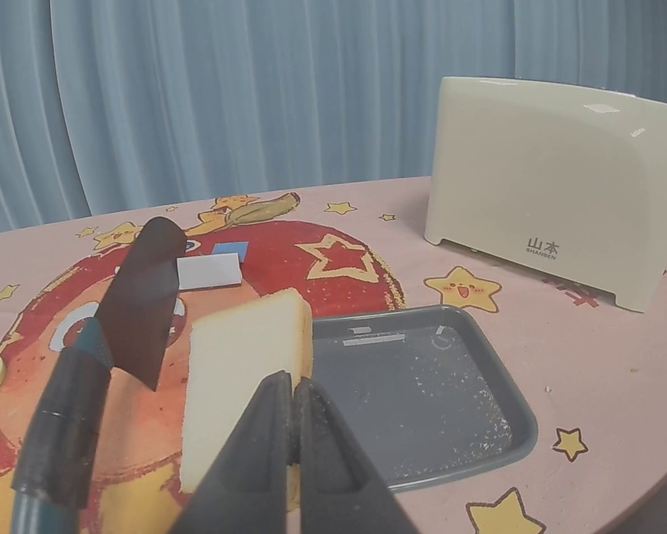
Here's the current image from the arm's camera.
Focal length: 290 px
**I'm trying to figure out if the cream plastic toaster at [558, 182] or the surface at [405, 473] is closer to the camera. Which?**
surface at [405, 473]

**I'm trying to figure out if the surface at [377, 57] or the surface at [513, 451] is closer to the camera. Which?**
surface at [513, 451]

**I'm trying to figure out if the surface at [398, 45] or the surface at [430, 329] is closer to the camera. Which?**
surface at [430, 329]

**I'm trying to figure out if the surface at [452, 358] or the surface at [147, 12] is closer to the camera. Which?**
surface at [452, 358]

